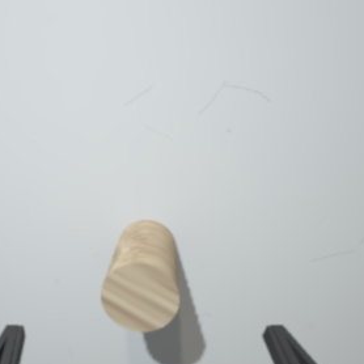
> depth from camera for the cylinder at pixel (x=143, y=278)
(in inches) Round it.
5
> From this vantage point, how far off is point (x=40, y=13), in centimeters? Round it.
15
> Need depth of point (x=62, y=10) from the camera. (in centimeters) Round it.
15
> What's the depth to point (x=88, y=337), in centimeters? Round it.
19
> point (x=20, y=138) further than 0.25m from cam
no
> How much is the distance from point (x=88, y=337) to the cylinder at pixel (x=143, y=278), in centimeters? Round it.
9
